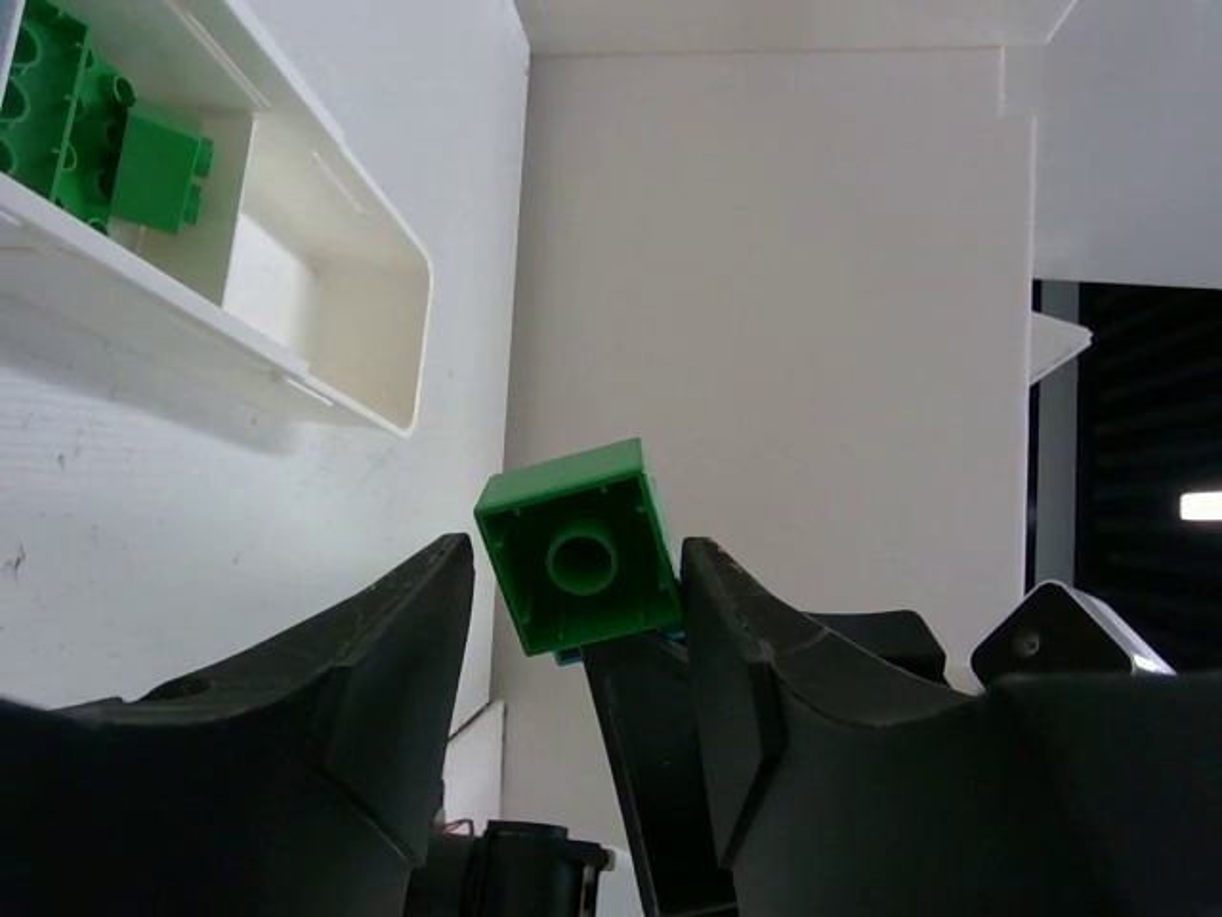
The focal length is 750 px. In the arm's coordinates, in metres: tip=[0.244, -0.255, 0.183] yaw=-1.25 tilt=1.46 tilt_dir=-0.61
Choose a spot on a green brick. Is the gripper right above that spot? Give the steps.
Green brick: at (569, 526)
Where the gripper would land: (585, 550)
Gap right in the picture ≈ -0.012 m
Gap up in the picture ≈ 0.009 m
Picture right, in the arm's axes = (cos(yaw), sin(yaw)) = (cos(-1.25), sin(-1.25)) = (0.315, -0.949)
Picture up, in the arm's axes = (-sin(yaw), cos(yaw)) = (0.949, 0.315)
Move = gap right · picture right + gap up · picture up = -0.012 · (0.315, -0.949) + 0.009 · (0.949, 0.315) = (0.005, 0.014) m
New position = tip + move = (0.244, -0.255) + (0.005, 0.014) = (0.249, -0.241) m
Length of the move = √(0.005² + 0.014²) = 0.015 m
Lined up (within 0.02 m)? 0.015 < 0.02, so yes
